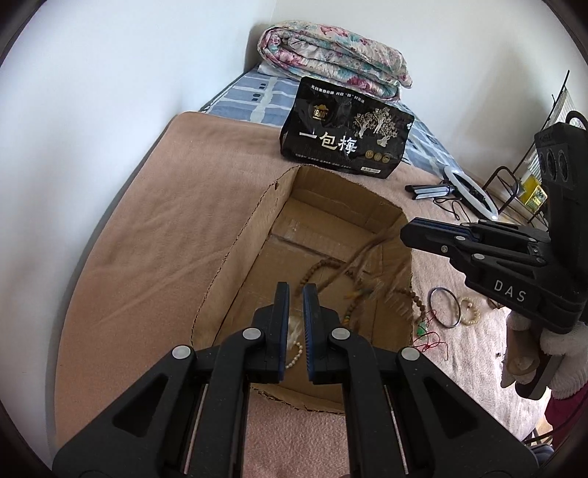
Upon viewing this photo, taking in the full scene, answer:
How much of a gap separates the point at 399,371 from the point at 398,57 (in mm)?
1153

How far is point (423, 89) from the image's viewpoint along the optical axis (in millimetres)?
1191

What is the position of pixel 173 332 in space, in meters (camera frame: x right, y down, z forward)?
(-0.116, 0.096, 0.179)

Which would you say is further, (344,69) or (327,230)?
(344,69)

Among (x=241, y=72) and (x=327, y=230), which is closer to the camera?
(x=327, y=230)

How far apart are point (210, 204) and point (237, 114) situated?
0.339 metres

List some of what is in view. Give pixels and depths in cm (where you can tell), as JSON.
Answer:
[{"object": "open cardboard box", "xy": [235, 265], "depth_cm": 20.0}, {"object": "dark bangle", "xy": [445, 307]}, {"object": "ring light", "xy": [470, 191]}, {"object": "folded floral quilt", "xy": [331, 70], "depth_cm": 81.7}, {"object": "pale bead bracelet", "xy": [470, 313]}, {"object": "black snack bag", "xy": [346, 136], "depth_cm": 36.8}]

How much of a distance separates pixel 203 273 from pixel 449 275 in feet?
1.243

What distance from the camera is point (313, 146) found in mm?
369

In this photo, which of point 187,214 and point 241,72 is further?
point 241,72

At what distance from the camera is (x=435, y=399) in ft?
0.154

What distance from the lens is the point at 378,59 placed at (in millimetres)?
729

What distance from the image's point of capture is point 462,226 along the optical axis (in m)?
0.139

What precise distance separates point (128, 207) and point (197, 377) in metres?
0.277

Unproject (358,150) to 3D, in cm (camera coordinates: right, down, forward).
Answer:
(11.6, -15.0, 38.5)

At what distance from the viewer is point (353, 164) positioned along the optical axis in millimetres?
404

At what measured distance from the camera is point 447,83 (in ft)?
3.612

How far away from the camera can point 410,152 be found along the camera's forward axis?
0.638 m
